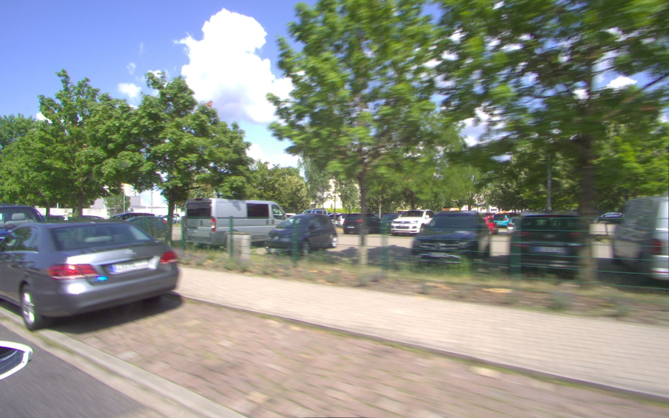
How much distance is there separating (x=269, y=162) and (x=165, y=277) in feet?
101

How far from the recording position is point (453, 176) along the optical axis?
21.8 metres

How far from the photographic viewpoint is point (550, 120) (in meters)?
5.93

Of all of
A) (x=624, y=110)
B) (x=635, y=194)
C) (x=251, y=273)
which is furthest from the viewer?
(x=635, y=194)

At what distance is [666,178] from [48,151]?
94.3 ft

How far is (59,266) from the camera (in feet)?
14.6

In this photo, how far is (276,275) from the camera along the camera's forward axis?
7.55 metres

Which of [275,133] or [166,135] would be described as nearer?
[275,133]

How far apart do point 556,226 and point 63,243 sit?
7.25 meters

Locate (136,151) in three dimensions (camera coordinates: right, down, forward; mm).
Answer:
(-7339, -2289, 12673)

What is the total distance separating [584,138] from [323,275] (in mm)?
6211

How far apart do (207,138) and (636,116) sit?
43.3ft

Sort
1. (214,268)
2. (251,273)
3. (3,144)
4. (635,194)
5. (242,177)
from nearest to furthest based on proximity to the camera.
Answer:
(251,273), (214,268), (242,177), (635,194), (3,144)

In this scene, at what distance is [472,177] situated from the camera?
2327 centimetres

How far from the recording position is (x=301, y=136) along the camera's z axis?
323 inches

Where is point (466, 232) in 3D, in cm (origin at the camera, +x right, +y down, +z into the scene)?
(243, 31, 633)

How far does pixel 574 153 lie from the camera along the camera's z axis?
9.24m

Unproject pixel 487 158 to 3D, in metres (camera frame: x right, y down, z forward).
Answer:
(3.43, -1.23, 7.67)

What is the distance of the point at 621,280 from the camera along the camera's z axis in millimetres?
8204

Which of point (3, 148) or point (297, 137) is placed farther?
point (3, 148)

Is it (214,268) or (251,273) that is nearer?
(251,273)

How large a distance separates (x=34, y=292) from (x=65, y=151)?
642 inches

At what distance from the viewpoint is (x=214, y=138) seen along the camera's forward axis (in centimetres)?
1418
